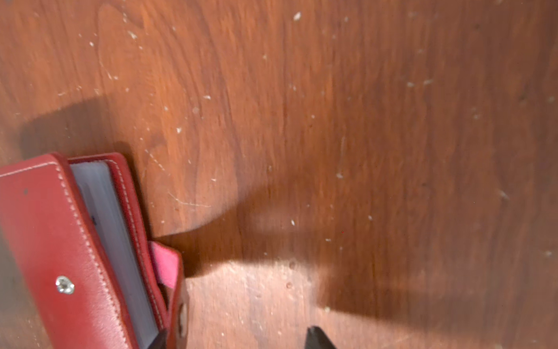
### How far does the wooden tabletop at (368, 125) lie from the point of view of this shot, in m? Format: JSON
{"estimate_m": 0.089}

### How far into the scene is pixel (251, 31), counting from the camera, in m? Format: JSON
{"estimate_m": 0.089}

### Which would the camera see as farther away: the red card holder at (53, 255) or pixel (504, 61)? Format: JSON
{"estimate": "red card holder at (53, 255)"}

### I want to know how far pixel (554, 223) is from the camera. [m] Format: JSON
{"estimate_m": 0.085}

